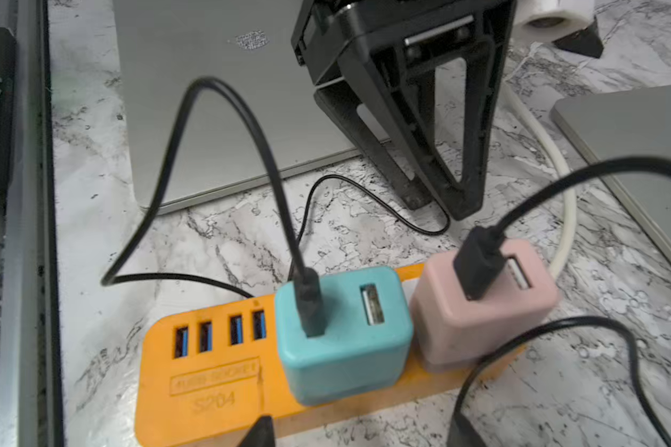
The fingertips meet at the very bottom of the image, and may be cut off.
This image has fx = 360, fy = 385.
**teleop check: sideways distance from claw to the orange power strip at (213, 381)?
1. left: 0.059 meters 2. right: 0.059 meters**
1

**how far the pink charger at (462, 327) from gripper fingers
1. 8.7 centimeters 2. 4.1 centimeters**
2

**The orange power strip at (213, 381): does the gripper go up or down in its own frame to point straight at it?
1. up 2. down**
2

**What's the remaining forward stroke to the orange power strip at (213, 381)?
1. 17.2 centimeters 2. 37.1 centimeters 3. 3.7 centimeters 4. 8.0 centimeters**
3

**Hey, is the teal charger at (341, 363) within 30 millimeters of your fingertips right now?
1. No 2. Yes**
2

